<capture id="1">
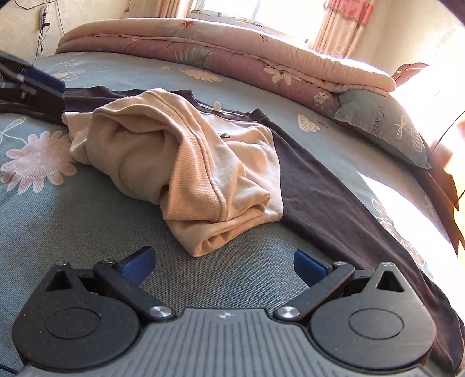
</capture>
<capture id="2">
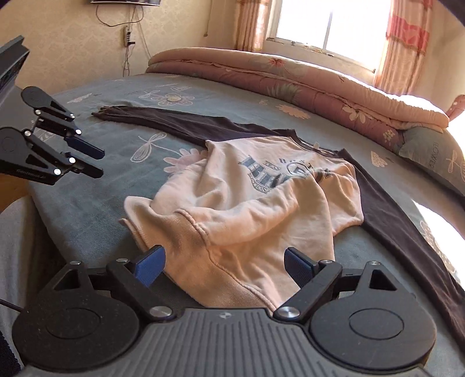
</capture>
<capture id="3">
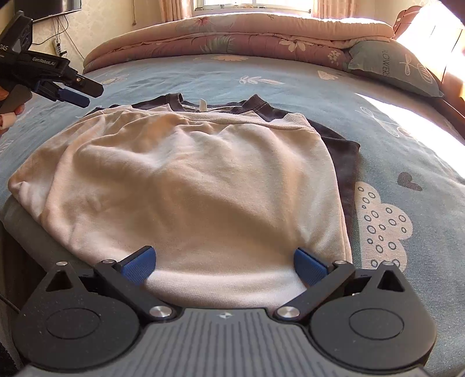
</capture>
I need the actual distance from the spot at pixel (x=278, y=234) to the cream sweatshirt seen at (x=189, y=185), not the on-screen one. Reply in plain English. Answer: Between the spot at pixel (x=278, y=234) and the cream sweatshirt seen at (x=189, y=185), the distance is 8.1 cm.
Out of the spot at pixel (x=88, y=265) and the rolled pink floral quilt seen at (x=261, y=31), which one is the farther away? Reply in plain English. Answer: Between the spot at pixel (x=88, y=265) and the rolled pink floral quilt seen at (x=261, y=31), the more distant from the lens is the rolled pink floral quilt seen at (x=261, y=31).
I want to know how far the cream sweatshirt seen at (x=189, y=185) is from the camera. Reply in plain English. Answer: From where the picture was taken, the cream sweatshirt seen at (x=189, y=185) is about 17.6 cm away.
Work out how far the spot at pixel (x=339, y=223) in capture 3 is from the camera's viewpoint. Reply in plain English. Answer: The range from the camera to the spot at pixel (x=339, y=223) in capture 3 is 14.8 cm.
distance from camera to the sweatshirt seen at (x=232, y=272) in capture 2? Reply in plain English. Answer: The distance from the camera to the sweatshirt seen at (x=232, y=272) in capture 2 is 22.3 cm.
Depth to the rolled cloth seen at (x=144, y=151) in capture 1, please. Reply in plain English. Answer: In camera coordinates, the rolled cloth seen at (x=144, y=151) in capture 1 has a depth of 17.0 cm.
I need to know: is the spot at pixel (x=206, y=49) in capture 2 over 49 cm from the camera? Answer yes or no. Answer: yes
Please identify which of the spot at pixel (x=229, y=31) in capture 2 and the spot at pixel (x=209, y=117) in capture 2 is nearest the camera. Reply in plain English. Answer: Of the two, the spot at pixel (x=229, y=31) in capture 2 and the spot at pixel (x=209, y=117) in capture 2, the one nearest the camera is the spot at pixel (x=209, y=117) in capture 2.
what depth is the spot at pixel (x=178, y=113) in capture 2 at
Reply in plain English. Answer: The spot at pixel (x=178, y=113) in capture 2 is at a depth of 59.0 cm.
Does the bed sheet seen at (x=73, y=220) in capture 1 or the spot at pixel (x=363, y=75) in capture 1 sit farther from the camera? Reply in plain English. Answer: Between the spot at pixel (x=363, y=75) in capture 1 and the bed sheet seen at (x=73, y=220) in capture 1, the one that lies farther from the camera is the spot at pixel (x=363, y=75) in capture 1.
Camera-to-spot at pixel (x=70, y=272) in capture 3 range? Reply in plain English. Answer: The spot at pixel (x=70, y=272) in capture 3 lies at roughly 6.9 cm from the camera.
